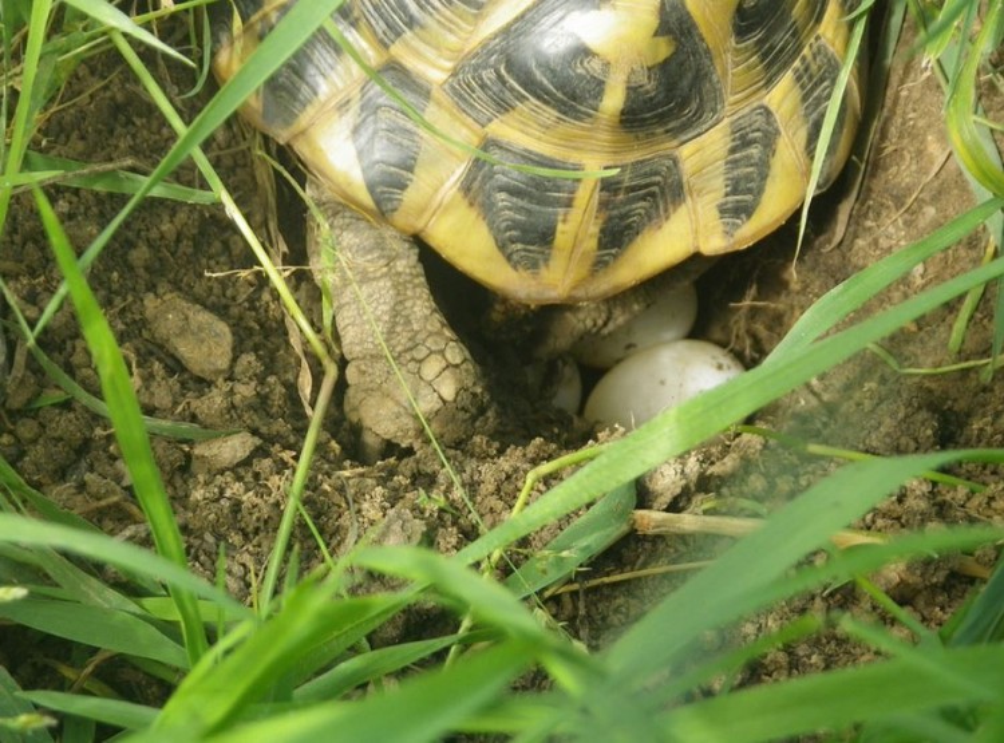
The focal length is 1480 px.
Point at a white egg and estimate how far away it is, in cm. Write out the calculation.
Pixel: (659, 380)
Endpoints: (584, 413), (730, 354)
Apparent span = sqrt((730 - 584)**2 + (413 - 354)**2) = 157 px
Actual span ~ 3.3 cm
Depth = focal length * actual span / apparent span = 1480 * 3.3 / 157 = 31.1 cm
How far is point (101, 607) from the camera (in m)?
0.22
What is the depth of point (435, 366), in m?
0.29
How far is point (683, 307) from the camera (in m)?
0.33
